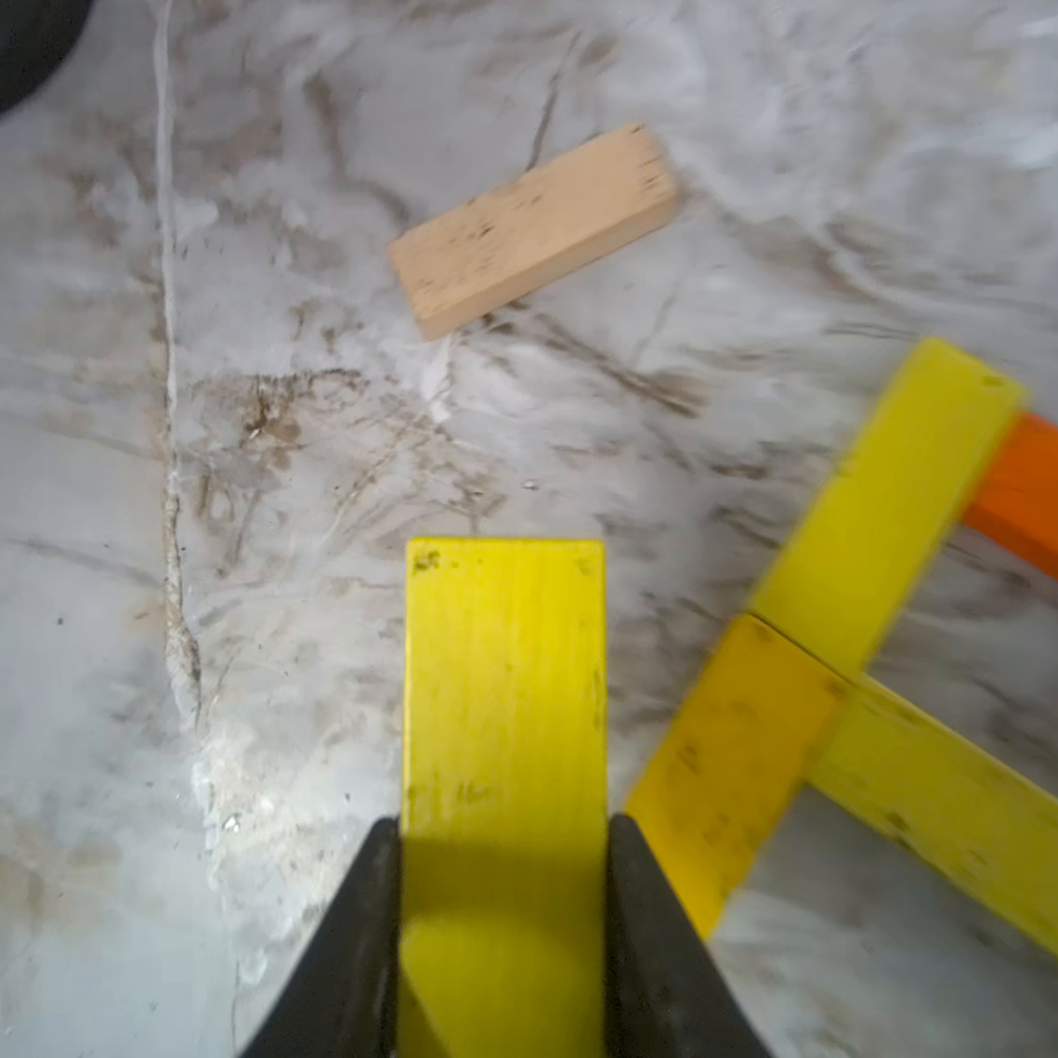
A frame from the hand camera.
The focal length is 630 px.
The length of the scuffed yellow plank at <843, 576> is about 88 mm.
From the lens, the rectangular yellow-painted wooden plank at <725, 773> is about 157 mm away.
